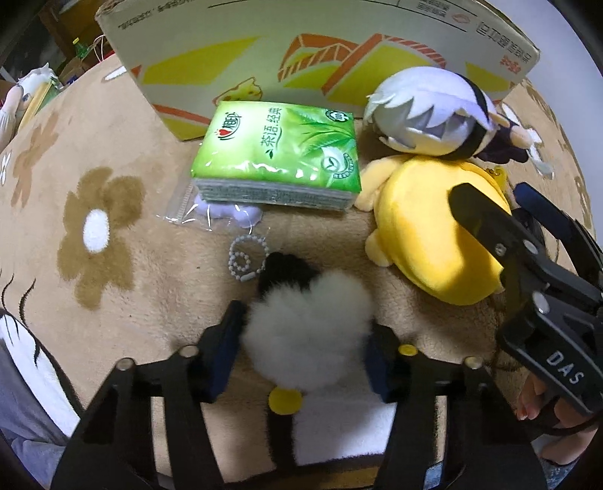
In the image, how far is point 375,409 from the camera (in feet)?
0.36

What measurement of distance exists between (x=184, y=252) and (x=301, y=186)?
3.02 inches

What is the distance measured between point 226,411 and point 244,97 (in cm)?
18.0

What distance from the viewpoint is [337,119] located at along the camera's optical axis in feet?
0.33

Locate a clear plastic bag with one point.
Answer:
[211, 213]

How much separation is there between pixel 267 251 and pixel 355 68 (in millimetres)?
110

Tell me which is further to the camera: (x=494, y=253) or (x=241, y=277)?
(x=241, y=277)

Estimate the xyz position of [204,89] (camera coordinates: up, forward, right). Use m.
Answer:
(0.081, 0.093, -0.048)

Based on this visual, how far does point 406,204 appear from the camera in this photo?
0.09 metres

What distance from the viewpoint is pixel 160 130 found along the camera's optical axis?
135mm

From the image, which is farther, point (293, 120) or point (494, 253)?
point (293, 120)

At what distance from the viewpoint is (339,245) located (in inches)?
4.89

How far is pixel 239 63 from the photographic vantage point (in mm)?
82

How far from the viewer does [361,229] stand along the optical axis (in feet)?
0.41

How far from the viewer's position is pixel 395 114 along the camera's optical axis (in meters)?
0.08

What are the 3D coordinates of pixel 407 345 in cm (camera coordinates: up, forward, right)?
(-3.9, 7.9, 4.3)

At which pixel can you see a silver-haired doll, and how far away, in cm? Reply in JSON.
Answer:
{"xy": [426, 117], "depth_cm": 7.5}

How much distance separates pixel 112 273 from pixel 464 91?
21.9cm

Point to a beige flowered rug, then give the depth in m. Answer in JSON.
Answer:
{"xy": [113, 158], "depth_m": 0.132}

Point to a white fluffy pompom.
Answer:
(307, 332)
